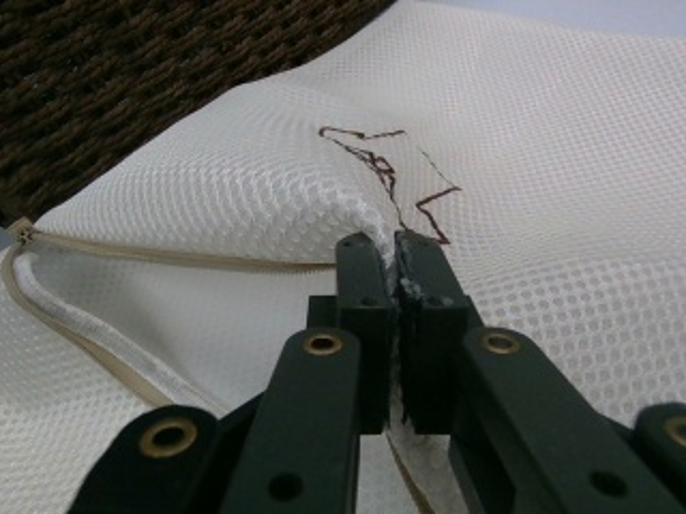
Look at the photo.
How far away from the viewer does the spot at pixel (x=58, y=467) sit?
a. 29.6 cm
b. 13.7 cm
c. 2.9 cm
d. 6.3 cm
b.
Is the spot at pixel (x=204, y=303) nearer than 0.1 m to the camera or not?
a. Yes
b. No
b.
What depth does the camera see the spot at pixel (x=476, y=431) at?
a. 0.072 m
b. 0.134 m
a.
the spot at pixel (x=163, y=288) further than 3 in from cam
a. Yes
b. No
a.
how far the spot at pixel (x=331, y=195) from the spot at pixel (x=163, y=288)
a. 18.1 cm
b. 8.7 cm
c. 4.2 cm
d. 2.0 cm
b.
